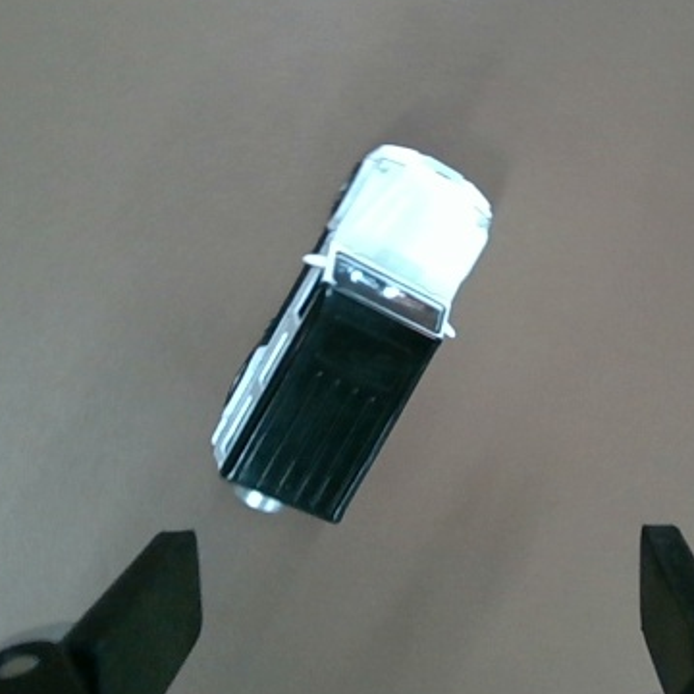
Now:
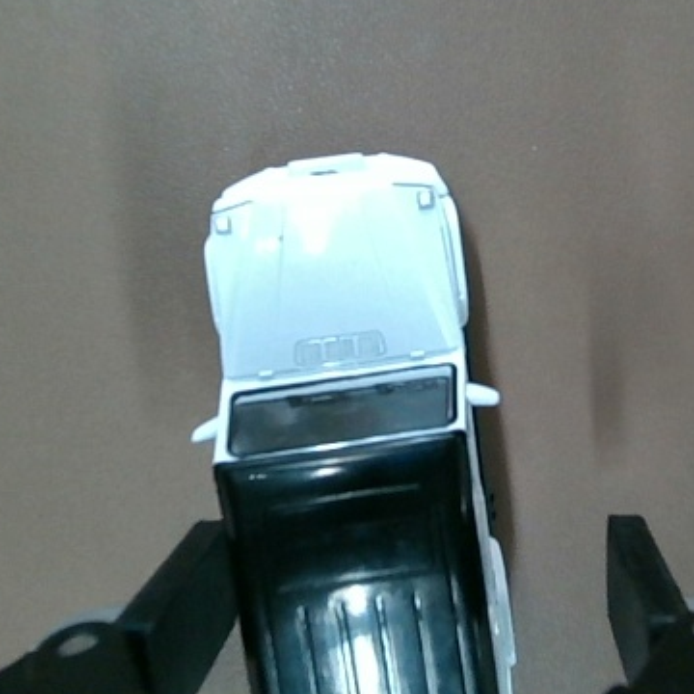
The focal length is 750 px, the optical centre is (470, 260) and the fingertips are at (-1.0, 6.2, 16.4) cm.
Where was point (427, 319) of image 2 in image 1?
[446, 277]
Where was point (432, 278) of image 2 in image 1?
[462, 261]
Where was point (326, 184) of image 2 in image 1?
[442, 182]
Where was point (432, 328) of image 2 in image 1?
[446, 283]
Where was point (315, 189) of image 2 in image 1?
[436, 180]
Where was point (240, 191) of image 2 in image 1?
[398, 155]
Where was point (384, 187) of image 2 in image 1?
[468, 203]
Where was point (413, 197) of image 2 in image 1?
[478, 218]
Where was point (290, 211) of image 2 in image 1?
[418, 182]
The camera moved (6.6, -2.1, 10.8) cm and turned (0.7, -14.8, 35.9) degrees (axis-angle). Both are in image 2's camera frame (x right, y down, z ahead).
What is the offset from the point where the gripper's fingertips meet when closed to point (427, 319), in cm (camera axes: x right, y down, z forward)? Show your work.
Match in image 1: (446, 277)
Lens distortion: small
Corrected for the turn = (446, 277) rotated by (-0.7, 14.8, -35.9) degrees = (648, 237)
Disparity in x = 648 - 427 = 221 px
Pixels from centre = 648 - 470 = 178 px
Depth = (focal length * move right - pixels from centre * move ahead) / disparity = (750 * 6.6 - 178 * 10.8) / 221 = (4950 - 1922.4) / 221 = 3027.6 / 221 = 13.7 cm
Right of the camera = (x - centre x) * depth / focal length = (427 - 470) * 13.7 / 750 = -0.8 cm
Down from the camera = (y - centre y) * depth / focal length = (319 - 260) * 13.7 / 750 = 1.1 cm
Offset = (right, down, depth) - fingertips = (-0.8, 1.1, 13.7) - (-1.0, 6.2, 16.4) = (0.2, -5.1, -2.7) cm
Between the fingers? no
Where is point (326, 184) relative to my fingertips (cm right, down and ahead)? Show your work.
Match in image 1: (442, 182)
Lens distortion: small
Corrected for the turn = (442, 182) rotated by (-0.7, 14.8, -35.9) degrees = (587, 162)
Disparity in x = 587 - 326 = 261 px
Pixels from centre = 587 - 470 = 117 px
Depth = (focal length * move right - pixels from centre * move ahead) / disparity = (750 * 6.6 - 117 * 10.8) / 261 = (4950 - 1263.6) / 261 = 3686.4 / 261 = 14.1 cm
Right of the camera = (x - centre x) * depth / focal length = (326 - 470) * 14.1 / 750 = -2.7 cm
Down from the camera = (y - centre y) * depth / focal length = (184 - 260) * 14.1 / 750 = -1.4 cm
Offset = (right, down, depth) - fingertips = (-2.7, -1.4, 14.1) - (-1.0, 6.2, 16.4) = (-1.7, -7.6, -2.3) cm
Between the fingers? no
